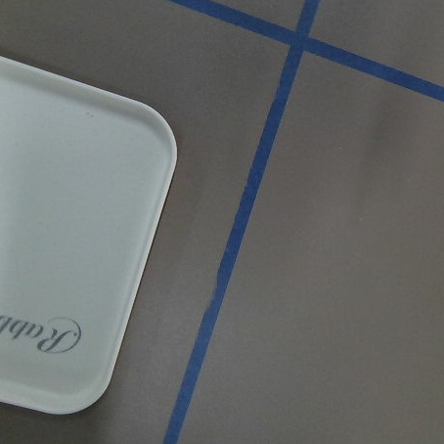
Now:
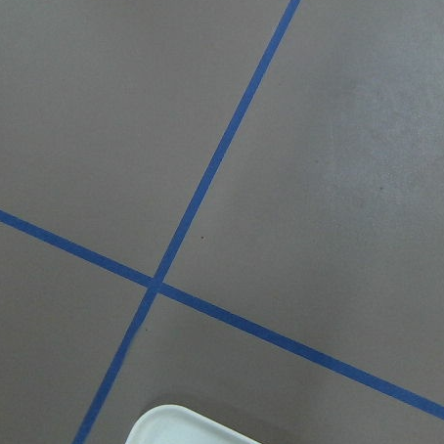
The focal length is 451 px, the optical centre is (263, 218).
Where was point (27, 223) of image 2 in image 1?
out of view
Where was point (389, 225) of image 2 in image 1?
out of view
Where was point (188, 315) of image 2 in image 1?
out of view
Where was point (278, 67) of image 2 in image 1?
out of view
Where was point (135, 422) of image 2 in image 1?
out of view
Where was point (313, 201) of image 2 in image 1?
out of view
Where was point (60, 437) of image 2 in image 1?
out of view
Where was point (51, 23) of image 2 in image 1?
out of view
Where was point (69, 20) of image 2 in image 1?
out of view
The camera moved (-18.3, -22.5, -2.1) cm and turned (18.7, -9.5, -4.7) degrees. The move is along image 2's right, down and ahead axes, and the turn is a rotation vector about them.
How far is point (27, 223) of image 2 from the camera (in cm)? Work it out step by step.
Same point in image 1: out of view, so can't triangulate
Depth ~ 43.5 cm
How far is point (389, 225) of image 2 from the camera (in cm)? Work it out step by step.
Same point in image 1: out of view, so can't triangulate
Depth ~ 41.6 cm
